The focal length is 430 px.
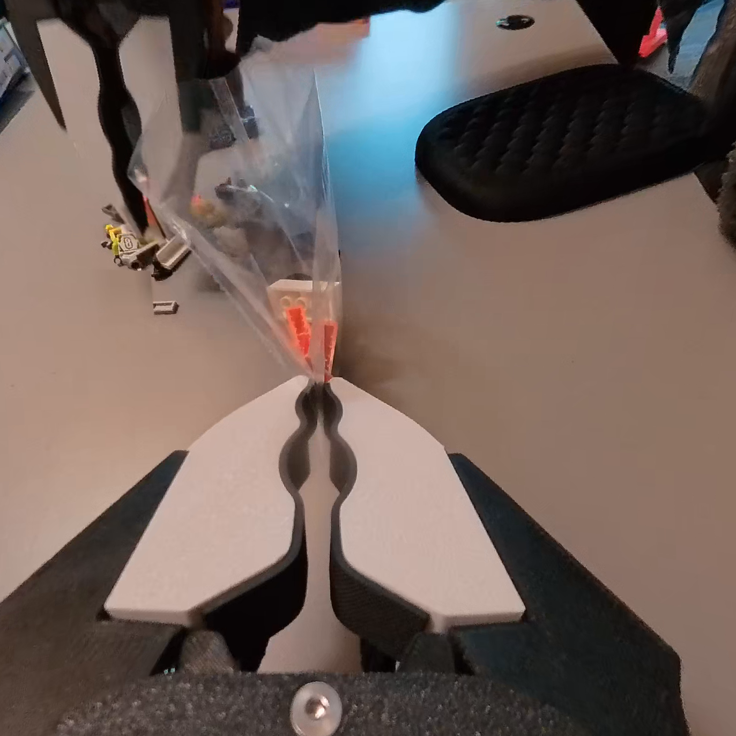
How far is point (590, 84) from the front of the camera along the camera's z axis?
1.159ft

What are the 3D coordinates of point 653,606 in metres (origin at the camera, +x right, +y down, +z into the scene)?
(0.101, 0.087, 0.159)

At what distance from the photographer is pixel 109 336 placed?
0.813ft

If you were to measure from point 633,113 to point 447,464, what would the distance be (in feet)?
1.092

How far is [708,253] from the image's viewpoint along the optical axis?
269 mm

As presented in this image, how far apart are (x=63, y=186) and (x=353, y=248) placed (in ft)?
0.866

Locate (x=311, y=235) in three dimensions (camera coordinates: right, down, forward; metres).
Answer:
(-0.024, -0.050, 0.173)

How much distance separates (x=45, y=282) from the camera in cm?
28.1

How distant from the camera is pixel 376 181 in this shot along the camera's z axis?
13.04 inches

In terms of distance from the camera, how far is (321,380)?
126 mm

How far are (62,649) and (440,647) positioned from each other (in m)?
0.051

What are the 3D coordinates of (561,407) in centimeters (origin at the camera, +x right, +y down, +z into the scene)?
(8.8, 2.0, 21.1)

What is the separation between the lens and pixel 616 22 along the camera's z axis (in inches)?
31.09

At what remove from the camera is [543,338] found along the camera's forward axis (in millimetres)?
236

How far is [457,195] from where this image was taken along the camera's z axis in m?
0.301
